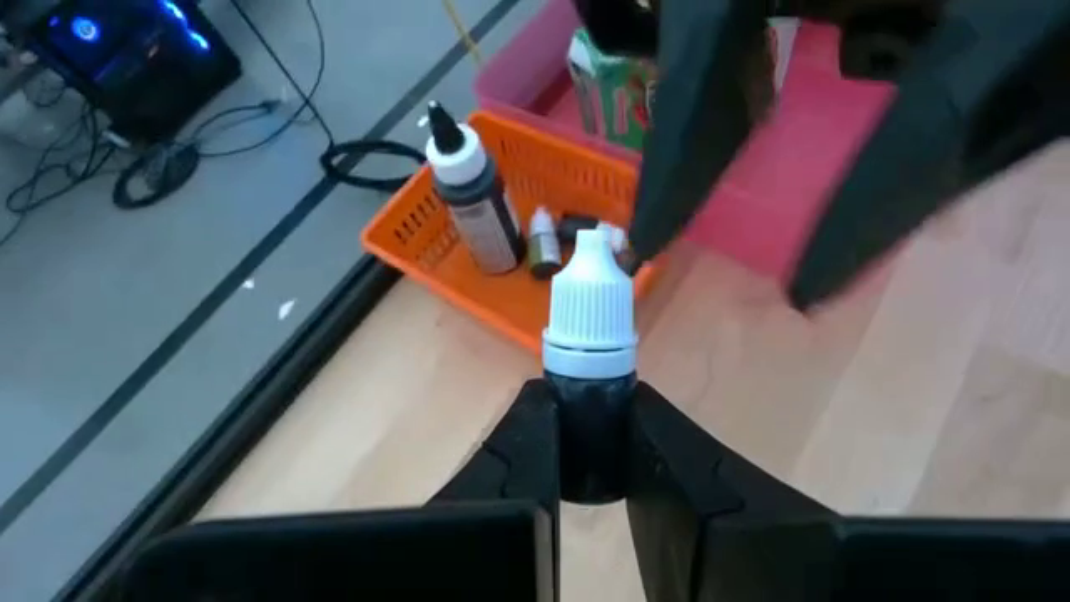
Moving straight from the camera at a steady speed, which of the white cap at (591,362) or the taller capped bottle at (470,198) would be reached later?
The taller capped bottle.

Is the sign of range_to(the white cap at (591,362)) minus range_to(the taller capped bottle at (470,198)) negative or positive?
Negative.

